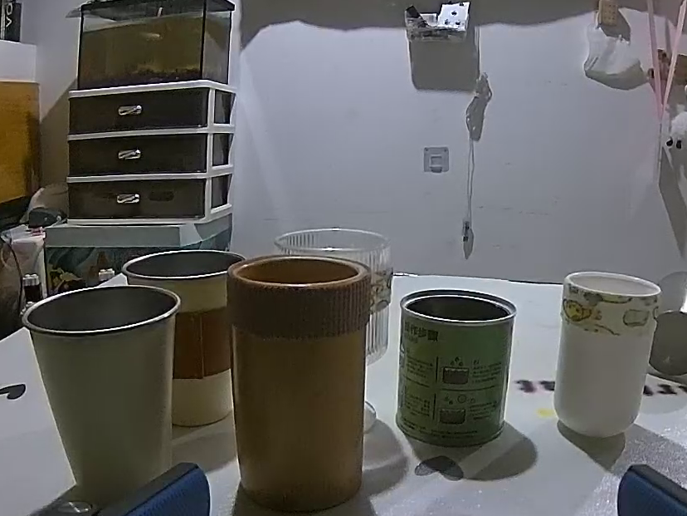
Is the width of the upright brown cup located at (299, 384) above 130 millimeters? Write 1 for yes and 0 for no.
0

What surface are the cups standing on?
They are standing on a white tabletop.

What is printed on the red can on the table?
The can is green, not red, and it has dark writing and small pictures printed on it.

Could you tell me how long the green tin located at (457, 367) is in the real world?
107 millimeters

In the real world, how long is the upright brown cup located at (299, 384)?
136 millimeters

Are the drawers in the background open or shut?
They are shut.

